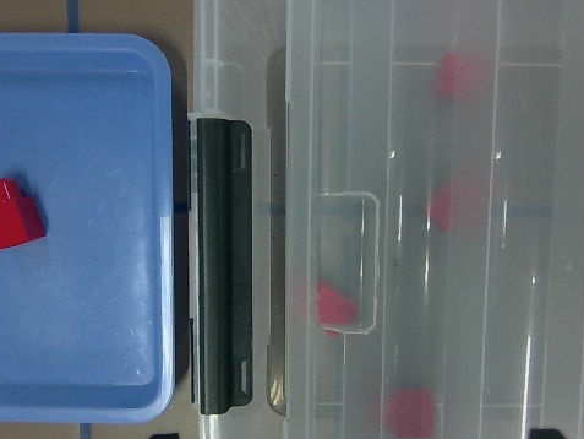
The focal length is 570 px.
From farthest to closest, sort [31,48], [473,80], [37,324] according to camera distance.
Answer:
1. [37,324]
2. [31,48]
3. [473,80]

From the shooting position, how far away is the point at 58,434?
0.534 metres

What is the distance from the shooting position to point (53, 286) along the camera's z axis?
0.522 meters

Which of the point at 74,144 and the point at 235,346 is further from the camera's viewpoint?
the point at 74,144

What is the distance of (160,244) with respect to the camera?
49.6cm

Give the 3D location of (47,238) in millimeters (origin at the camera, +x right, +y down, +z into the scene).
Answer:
(-221, 17, 518)

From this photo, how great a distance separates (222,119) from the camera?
1.089ft

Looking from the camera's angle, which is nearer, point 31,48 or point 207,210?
point 207,210

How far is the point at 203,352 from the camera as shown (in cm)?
34.1

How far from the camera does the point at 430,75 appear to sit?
32.6cm

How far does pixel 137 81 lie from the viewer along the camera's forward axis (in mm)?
503

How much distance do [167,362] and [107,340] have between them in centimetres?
6.5

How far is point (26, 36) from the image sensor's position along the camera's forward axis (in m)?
0.482

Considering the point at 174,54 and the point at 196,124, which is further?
the point at 174,54

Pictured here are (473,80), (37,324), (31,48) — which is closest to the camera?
(473,80)

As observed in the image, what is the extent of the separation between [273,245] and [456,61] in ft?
0.802

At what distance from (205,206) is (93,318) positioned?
24.8 centimetres

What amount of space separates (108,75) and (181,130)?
80 millimetres

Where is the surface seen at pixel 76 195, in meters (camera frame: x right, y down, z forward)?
(-0.192, -0.021, 0.514)

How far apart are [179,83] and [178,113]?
0.026 m

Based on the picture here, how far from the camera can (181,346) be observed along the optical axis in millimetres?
506

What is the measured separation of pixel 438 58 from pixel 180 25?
10.32 inches

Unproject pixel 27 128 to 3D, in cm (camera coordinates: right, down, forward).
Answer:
(-23.3, -8.0, 51.1)
